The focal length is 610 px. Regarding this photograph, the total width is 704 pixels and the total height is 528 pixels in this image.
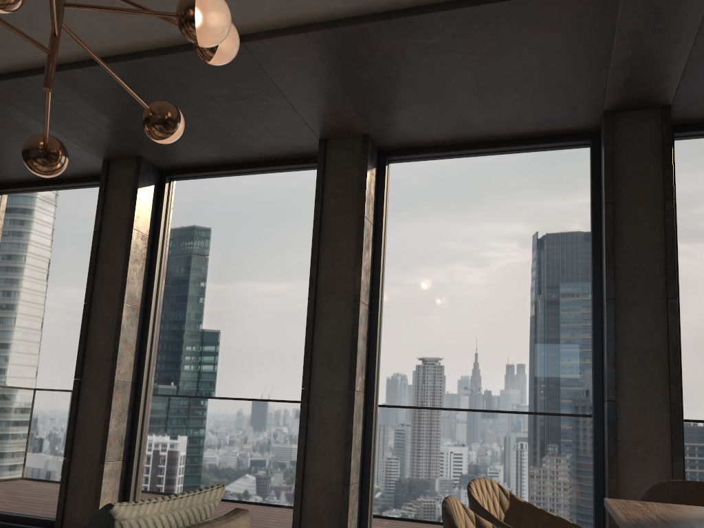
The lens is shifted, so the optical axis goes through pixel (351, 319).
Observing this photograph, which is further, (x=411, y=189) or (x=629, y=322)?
(x=411, y=189)

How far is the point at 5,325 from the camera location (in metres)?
5.41

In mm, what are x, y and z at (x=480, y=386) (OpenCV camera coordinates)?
(853, 442, 4039)

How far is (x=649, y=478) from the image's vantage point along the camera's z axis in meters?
3.40

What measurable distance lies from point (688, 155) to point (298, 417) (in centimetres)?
313

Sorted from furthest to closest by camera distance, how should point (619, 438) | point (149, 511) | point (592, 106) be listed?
point (592, 106), point (619, 438), point (149, 511)

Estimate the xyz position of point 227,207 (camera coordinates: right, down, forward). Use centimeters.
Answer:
(-101, -91, 490)

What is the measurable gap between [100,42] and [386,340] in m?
2.55

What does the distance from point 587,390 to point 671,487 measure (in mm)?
1244

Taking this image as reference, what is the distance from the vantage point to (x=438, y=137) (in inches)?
168

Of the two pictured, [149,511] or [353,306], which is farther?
[353,306]

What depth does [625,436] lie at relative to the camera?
3474mm

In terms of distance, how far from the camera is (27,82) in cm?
386

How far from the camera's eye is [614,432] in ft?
11.4

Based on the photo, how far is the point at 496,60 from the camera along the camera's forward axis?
3.34m

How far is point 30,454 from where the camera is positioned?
5078 mm

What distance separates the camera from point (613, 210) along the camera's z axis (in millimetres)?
3713

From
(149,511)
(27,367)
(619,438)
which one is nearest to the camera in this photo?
(149,511)

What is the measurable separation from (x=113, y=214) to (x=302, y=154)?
5.32 ft

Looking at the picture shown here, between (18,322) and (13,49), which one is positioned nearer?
(13,49)

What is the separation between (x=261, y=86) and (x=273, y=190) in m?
1.12

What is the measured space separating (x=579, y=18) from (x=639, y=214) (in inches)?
49.3

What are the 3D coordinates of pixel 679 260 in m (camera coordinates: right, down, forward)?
(2.05, -0.37, 3.80)
